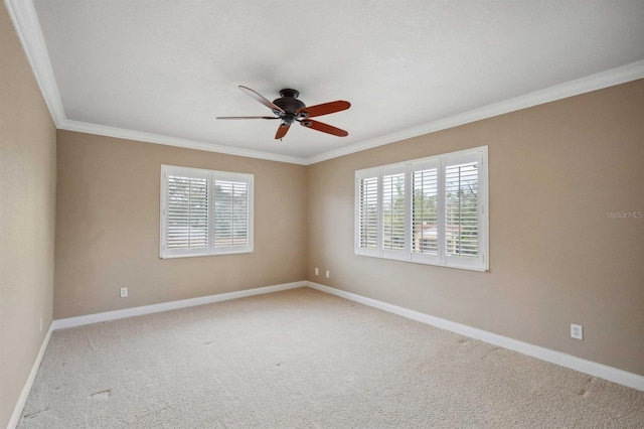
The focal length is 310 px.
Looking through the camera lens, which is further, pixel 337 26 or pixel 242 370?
pixel 242 370

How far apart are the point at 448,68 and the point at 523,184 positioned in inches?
60.2

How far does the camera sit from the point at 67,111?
3.64 metres

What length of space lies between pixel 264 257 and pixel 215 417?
3660mm

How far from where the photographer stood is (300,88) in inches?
117

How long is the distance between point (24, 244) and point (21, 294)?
37 centimetres

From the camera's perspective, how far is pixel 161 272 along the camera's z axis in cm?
470

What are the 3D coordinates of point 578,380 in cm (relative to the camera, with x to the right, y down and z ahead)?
(223, 144, 273)

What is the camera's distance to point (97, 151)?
4207mm

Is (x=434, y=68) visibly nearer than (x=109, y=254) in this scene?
Yes

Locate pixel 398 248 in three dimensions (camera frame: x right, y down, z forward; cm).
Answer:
(112, 49, 459)

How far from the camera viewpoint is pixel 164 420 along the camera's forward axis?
2182mm

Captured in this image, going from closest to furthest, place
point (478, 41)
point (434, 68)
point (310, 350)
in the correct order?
point (478, 41), point (434, 68), point (310, 350)

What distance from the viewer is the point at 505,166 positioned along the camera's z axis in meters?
3.43

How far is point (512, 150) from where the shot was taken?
133 inches

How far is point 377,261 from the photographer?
4.91 meters

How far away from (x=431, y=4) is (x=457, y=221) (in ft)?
8.43

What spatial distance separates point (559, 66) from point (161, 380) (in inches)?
169

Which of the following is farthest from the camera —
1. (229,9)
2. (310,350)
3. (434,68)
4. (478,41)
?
(310,350)

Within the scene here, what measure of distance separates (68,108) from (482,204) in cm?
482

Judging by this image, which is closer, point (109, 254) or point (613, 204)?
point (613, 204)

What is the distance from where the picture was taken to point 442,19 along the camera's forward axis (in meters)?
2.01

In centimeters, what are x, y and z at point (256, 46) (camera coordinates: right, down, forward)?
(-48, -122, 230)
